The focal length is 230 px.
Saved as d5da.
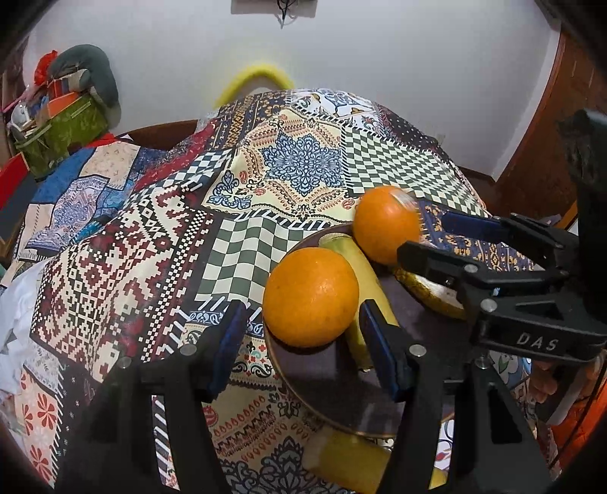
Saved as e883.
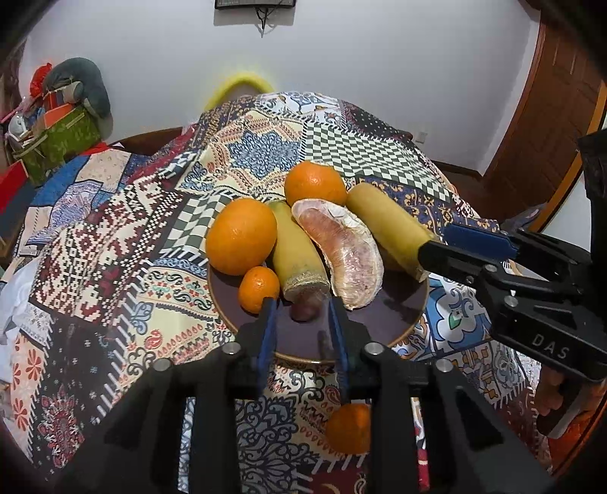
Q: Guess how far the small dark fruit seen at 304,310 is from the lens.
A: The depth is 167 mm.
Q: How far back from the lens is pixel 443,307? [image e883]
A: 188 mm from the camera.
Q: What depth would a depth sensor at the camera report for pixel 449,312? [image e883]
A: Maybe 184 mm.
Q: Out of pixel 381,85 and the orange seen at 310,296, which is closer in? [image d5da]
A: The orange seen at 310,296 is nearer the lens.
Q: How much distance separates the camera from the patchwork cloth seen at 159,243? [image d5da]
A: Around 172 mm.
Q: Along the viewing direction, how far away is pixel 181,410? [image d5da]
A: Somewhere near 46 mm.
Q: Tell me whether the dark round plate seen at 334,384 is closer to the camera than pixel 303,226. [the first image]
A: Yes
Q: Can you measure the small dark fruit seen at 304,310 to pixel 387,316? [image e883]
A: Around 66 mm.
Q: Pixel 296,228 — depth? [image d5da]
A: 237 mm, roughly.
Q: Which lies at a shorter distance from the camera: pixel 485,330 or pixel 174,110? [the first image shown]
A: I'd say pixel 485,330.
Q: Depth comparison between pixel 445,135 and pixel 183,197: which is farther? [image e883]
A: That would be pixel 445,135.
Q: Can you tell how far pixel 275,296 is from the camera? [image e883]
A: It's about 161 mm away.
